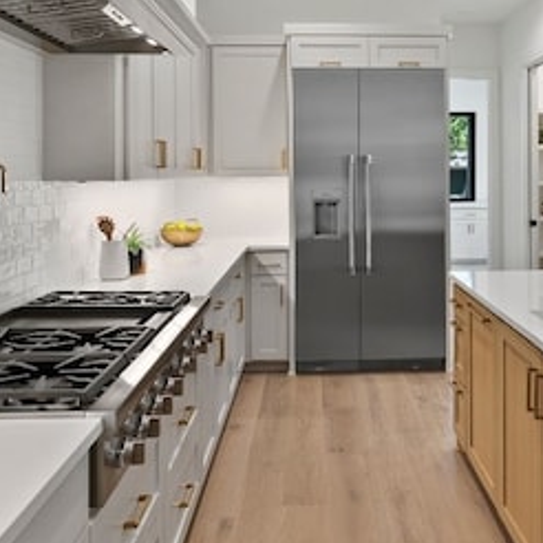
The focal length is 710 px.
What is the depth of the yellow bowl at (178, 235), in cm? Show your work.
Edge pixels: (159, 234), (202, 234)
True size: about 27.4 cm
Apparent size = 202 - 159 = 43 px
Depth = focal length * true size / apparent size = 710 * 27.4 / 43 = 452.4 cm
